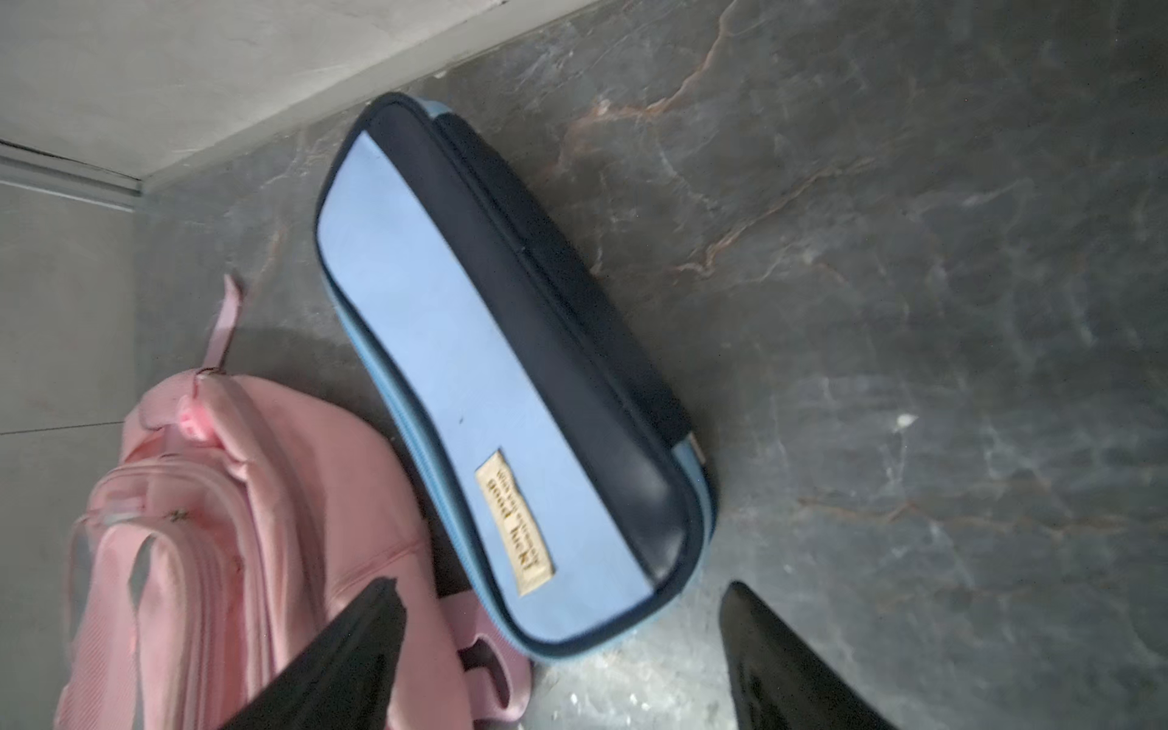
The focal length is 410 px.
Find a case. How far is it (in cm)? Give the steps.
Pixel: (505, 392)
Endpoints: (379, 96), (640, 622)
Span in the image = sqrt((640 - 379)^2 + (622 - 96)^2) = 587 px
Real span: about 23.2 cm
Distance from the camera = focal length * real span / span in the image = 410 * 23.2 / 587 = 16.2 cm
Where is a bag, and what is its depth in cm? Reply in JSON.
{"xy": [189, 536], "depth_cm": 22.0}
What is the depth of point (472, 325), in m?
0.168
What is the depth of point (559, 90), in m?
0.193
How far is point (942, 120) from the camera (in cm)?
12.6
